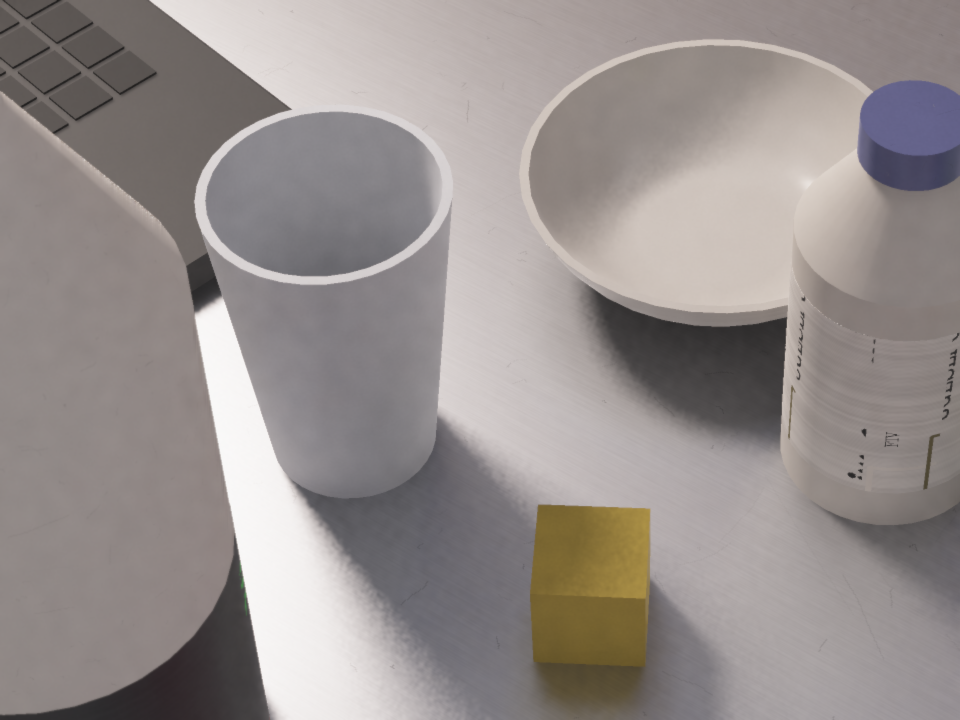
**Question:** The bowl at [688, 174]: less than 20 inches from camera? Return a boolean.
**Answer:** False

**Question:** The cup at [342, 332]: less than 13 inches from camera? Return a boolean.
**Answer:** False

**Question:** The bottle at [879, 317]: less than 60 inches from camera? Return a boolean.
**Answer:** True

